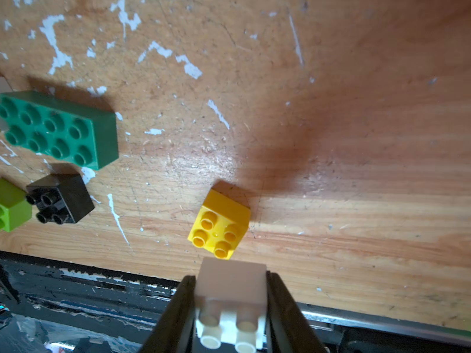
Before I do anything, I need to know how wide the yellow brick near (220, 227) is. Looks like 1.3 inches.
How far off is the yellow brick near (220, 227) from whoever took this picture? Depth: 5.0 inches.
